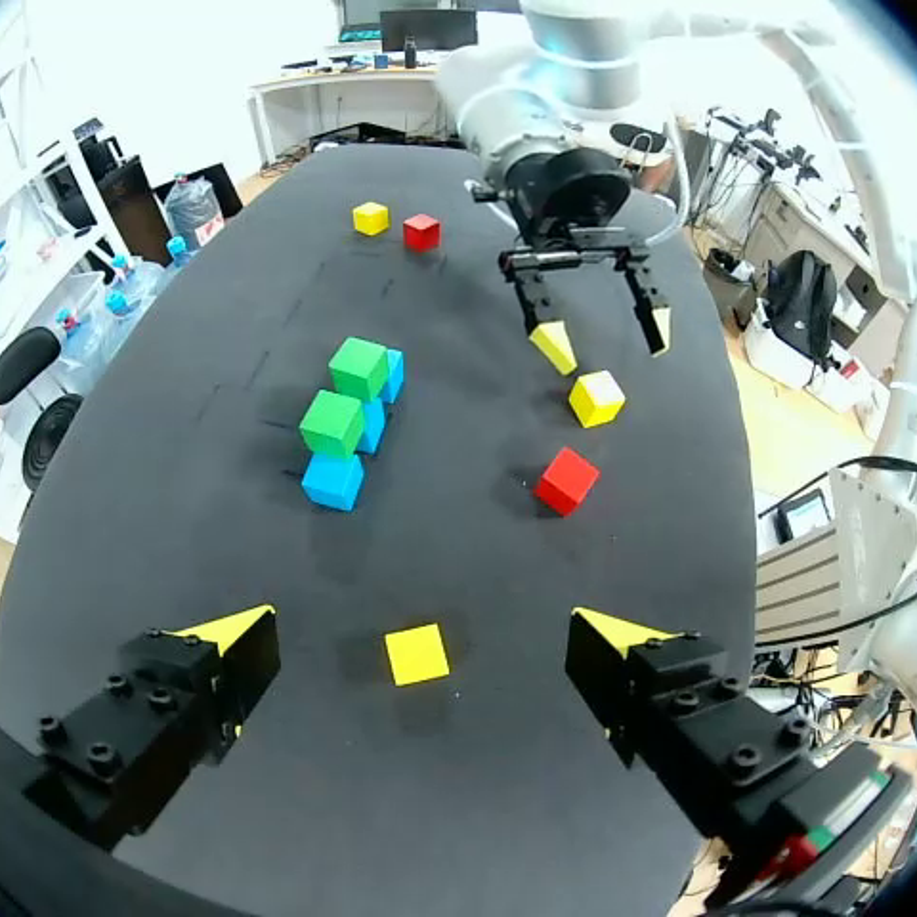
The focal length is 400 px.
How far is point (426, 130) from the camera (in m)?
2.25
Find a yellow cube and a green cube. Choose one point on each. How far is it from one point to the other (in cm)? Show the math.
Yellow cube: pixel (597, 400), depth ≈ 28.0 cm
Green cube: pixel (333, 425), depth ≈ 23.6 cm
Gap in the image plane ≈ 18.6 cm
Depth gap = 28.0 - 23.6 = 4.4 cm
Distance = √(gap in the image plane² + depth gap²) = √(18.6² + 4.4²) = 19.1 cm
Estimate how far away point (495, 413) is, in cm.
31.1
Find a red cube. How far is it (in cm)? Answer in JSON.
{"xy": [570, 476], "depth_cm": 25.5}
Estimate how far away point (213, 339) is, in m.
0.36
